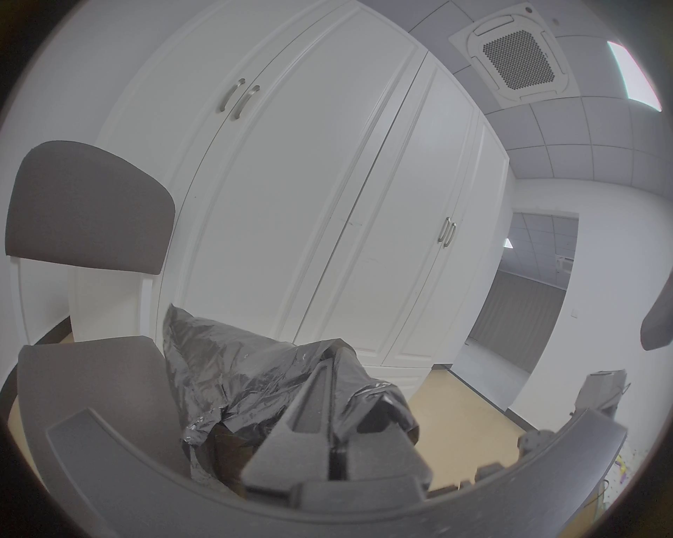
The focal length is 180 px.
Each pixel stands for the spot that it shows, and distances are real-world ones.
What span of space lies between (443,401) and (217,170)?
2.116 m

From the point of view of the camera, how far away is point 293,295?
1.602 feet

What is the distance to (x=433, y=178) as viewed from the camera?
0.558m

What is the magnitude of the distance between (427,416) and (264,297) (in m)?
1.445

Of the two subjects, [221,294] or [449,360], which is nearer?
[221,294]

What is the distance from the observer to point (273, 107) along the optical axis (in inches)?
13.59

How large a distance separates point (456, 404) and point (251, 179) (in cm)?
219.0

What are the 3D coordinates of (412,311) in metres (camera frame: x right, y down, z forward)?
(0.301, 0.165, 0.674)

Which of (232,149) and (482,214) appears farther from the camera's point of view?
(482,214)

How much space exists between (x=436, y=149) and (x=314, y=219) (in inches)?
20.75

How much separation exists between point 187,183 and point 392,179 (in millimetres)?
556

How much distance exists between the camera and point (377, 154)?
1.543 ft

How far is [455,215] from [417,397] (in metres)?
1.434

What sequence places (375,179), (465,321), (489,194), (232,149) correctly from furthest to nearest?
(465,321)
(489,194)
(375,179)
(232,149)

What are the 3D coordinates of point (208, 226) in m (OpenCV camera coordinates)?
(-0.302, -0.103, 0.371)

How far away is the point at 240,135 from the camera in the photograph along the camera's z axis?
0.342 meters

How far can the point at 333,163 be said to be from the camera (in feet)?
1.434

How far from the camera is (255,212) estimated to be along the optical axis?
0.404 meters

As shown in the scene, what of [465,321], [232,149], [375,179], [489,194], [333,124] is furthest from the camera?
[465,321]

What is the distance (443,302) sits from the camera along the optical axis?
73.8cm

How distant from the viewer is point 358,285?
1.820 feet

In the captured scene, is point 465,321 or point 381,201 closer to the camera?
point 381,201

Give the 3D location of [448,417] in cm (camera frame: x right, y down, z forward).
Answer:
(90.6, 119.0, 105.6)
